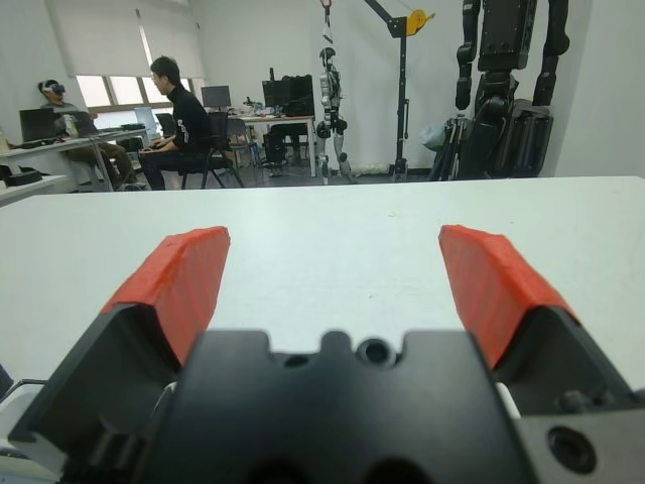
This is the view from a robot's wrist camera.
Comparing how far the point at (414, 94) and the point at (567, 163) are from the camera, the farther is the point at (414, 94).
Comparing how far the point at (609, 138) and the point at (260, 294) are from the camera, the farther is the point at (609, 138).
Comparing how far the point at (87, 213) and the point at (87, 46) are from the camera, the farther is the point at (87, 46).
